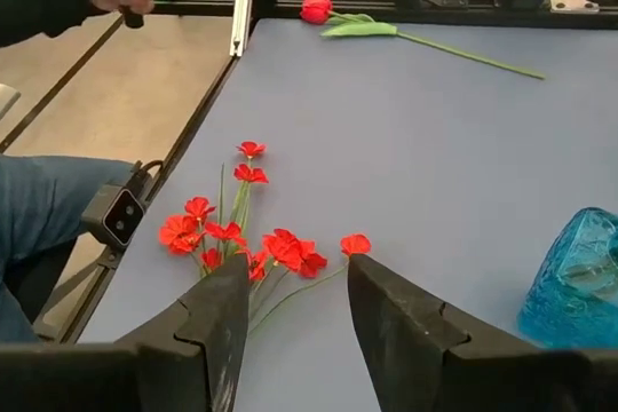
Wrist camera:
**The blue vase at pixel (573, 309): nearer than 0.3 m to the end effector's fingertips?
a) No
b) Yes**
b

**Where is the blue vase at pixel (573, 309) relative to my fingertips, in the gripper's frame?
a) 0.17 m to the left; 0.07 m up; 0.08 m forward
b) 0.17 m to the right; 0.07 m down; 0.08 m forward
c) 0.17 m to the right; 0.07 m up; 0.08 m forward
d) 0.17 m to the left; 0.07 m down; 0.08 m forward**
b

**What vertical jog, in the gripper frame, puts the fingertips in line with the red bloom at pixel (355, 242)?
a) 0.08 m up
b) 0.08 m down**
b

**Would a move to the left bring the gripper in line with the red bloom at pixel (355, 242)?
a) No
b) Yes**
a

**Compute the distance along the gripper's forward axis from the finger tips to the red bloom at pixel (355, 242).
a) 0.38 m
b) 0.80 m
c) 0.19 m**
c

